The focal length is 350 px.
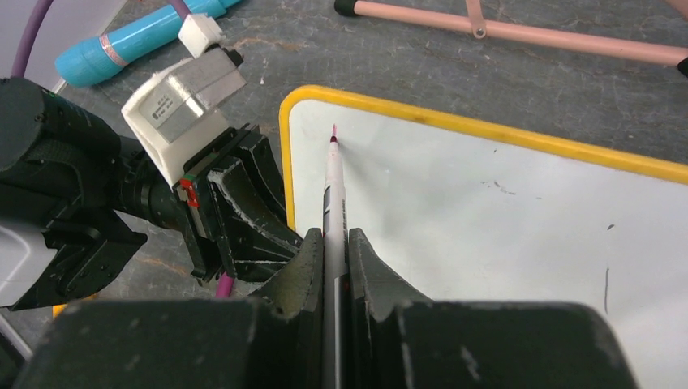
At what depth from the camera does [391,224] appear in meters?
0.20

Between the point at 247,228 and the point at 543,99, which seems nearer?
the point at 247,228

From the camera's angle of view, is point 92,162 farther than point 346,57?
No

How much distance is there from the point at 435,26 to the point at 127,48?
34.0cm

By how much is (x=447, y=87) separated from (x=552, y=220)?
21.7 cm

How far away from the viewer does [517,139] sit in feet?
0.47

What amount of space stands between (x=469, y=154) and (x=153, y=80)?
0.15 meters

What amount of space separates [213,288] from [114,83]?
28.4 centimetres

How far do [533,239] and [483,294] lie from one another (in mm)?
53

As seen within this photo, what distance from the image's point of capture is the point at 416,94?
34.8 centimetres

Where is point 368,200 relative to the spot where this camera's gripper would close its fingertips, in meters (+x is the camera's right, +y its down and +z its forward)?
(0.016, -0.015, 0.046)

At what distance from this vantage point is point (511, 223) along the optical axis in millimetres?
171

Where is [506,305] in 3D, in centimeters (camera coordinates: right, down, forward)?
(1.6, 1.1, 3.5)

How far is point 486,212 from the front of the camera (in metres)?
0.17

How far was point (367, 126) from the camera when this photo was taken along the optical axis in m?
0.17

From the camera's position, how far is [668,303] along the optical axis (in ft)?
0.54

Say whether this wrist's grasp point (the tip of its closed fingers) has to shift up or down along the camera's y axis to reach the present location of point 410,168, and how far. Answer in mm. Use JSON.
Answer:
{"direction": "up", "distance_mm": 31}

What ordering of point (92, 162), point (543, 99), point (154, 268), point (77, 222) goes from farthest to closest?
point (154, 268)
point (543, 99)
point (77, 222)
point (92, 162)

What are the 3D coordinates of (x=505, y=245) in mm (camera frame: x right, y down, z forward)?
(84, 25, 180)

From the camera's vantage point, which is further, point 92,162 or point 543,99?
point 543,99

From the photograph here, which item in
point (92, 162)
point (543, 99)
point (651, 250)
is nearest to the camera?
point (651, 250)

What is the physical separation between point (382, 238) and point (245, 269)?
0.10 metres

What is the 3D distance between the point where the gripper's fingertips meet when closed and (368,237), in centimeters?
6.8

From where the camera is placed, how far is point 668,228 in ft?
0.47

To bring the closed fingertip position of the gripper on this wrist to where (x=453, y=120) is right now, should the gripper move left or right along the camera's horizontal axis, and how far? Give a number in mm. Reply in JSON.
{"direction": "right", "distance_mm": 49}

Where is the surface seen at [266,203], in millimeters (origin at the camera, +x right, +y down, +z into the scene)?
(-50, 5, 234)

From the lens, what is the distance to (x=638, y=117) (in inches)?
11.92
